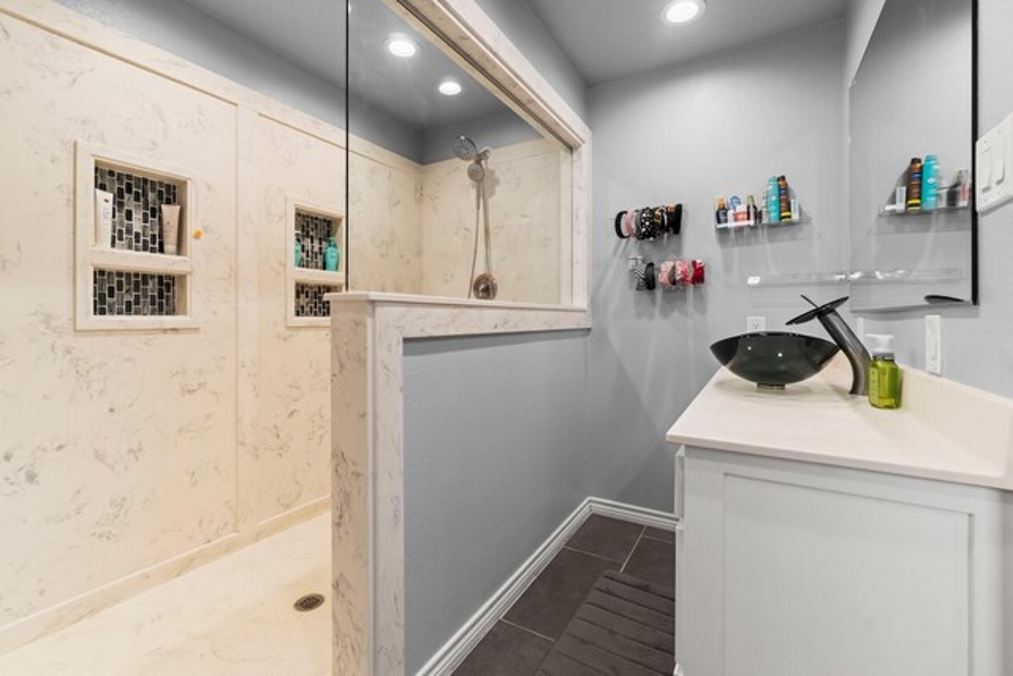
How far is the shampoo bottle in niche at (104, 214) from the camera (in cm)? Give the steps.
Edge pixels: (104, 190), (104, 247)
Real size ≈ 23.9 cm
Apparent size = 247 - 190 = 57 px
Focal length ≈ 420 px
Distance = focal length · real size / apparent size = 420 · 23.9 / 57 = 176.1 cm
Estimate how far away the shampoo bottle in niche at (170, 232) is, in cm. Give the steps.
Edge pixels: (170, 204), (169, 254)
Real size ≈ 23.8 cm
Apparent size = √((170 - 169)² + (254 - 204)²) = 50 px
Distance = focal length · real size / apparent size = 420 · 23.8 / 50 = 199.9 cm
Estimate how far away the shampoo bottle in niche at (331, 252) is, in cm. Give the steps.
Edge pixels: (331, 236), (331, 271)
Real size ≈ 21.5 cm
Apparent size = 271 - 236 = 35 px
Distance = focal length · real size / apparent size = 420 · 21.5 / 35 = 258.0 cm
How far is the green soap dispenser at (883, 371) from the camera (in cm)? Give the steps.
Edge pixels: (884, 334), (884, 409)
Real size ≈ 20.4 cm
Apparent size = 409 - 334 = 75 px
Distance = focal length · real size / apparent size = 420 · 20.4 / 75 = 114.2 cm
